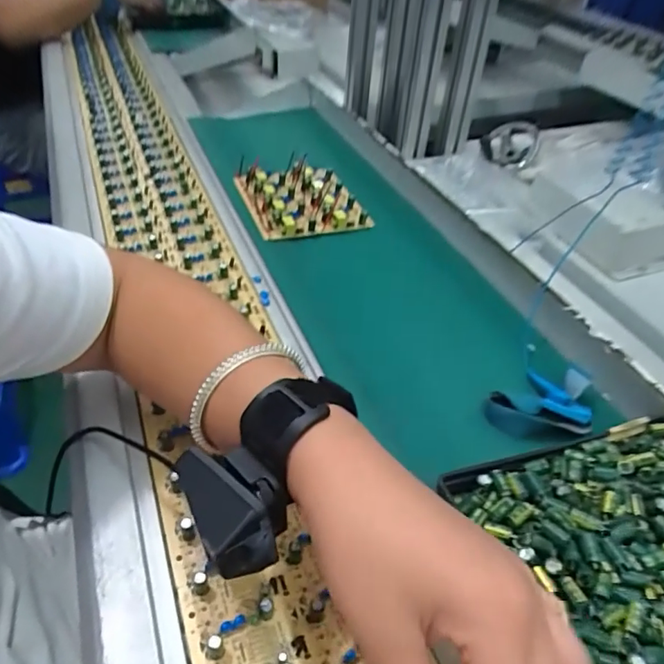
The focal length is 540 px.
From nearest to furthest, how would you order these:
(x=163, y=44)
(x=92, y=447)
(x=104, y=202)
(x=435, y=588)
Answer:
1. (x=435, y=588)
2. (x=92, y=447)
3. (x=104, y=202)
4. (x=163, y=44)

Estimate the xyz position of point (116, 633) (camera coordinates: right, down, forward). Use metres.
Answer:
(-0.110, 0.153, 0.259)

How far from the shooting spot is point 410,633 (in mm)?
185

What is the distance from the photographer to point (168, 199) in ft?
2.072

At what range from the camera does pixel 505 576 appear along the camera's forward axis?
0.614ft

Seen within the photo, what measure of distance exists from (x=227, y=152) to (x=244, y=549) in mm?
694

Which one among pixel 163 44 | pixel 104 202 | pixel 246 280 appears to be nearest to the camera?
pixel 246 280

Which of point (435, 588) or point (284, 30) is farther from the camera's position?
point (284, 30)

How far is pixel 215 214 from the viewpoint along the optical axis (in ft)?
1.986

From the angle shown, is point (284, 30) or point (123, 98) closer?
point (123, 98)

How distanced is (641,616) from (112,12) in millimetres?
1446

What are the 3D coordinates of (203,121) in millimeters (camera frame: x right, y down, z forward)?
(-189, -307, 803)

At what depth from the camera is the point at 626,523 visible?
302 millimetres

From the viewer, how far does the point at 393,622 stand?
186 mm

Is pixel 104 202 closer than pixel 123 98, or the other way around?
pixel 104 202

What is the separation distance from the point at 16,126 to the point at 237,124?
65.6 cm

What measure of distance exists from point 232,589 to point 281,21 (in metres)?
1.499

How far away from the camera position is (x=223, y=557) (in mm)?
216

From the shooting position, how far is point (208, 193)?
2.099 feet

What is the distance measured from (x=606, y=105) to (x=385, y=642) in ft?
3.899

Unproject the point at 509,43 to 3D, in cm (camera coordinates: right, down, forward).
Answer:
(38.6, -63.0, 125.5)

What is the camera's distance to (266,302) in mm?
485

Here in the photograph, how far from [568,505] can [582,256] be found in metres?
0.509
